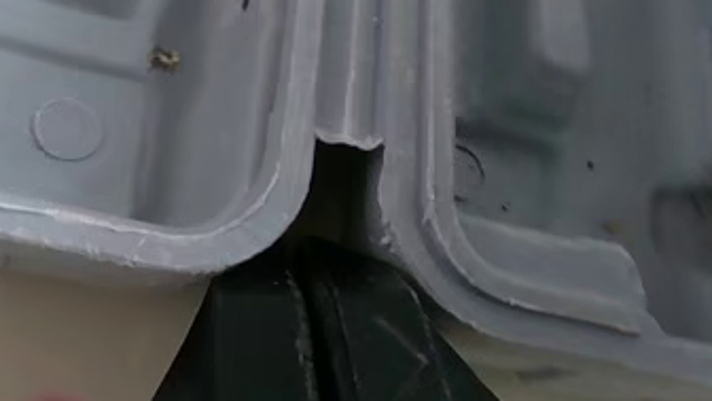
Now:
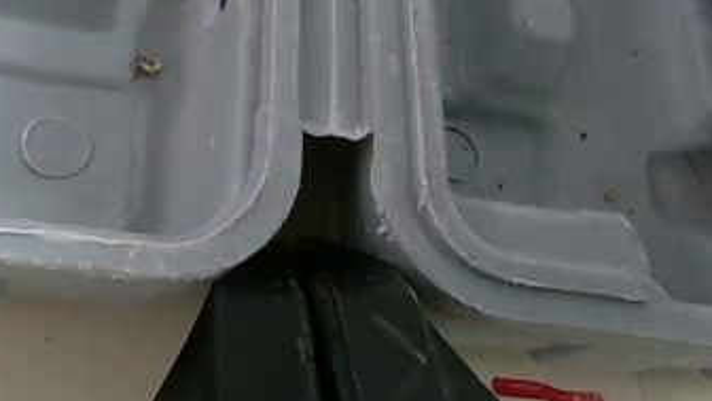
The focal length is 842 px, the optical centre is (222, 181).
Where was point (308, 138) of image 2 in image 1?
[320, 144]
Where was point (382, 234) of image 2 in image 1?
[385, 245]
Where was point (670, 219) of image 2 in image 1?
[667, 254]
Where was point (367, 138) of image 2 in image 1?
[378, 149]
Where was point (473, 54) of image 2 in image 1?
[488, 74]
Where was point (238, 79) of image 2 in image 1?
[256, 79]
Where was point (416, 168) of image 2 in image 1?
[423, 182]
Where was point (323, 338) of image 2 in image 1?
on the gripper
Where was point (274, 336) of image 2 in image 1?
on the gripper
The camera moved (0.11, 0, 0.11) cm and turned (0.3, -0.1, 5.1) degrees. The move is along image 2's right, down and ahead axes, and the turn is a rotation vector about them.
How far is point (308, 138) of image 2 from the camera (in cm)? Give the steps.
In image 1: (320, 144)
Lens distortion: small
With the camera's turn undone = (320, 144) rotated by (-0.3, 0.1, -5.1) degrees = (318, 140)
Shift in x = 318 - 308 = 10 px
Pixels from centre = 318 - 222 = 96 px
Depth = (focal length · move right - pixels from centre · move ahead) / shift = (842 · 0.11 - 96 · 0.11) / 10 = (92.62 - 10.56) / 10 = 82.06 / 10 = 8.2 cm
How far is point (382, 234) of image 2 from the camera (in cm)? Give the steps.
In image 1: (385, 245)
Lens distortion: small
With the camera's turn undone = (385, 245) rotated by (-0.3, 0.1, -5.1) degrees = (392, 235)
Shift in x = 392 - 382 = 10 px
Pixels from centre = 392 - 222 = 170 px
Depth = (focal length · move right - pixels from centre · move ahead) / shift = (842 · 0.11 - 170 · 0.11) / 10 = (92.62 - 18.7) / 10 = 73.92 / 10 = 7.4 cm
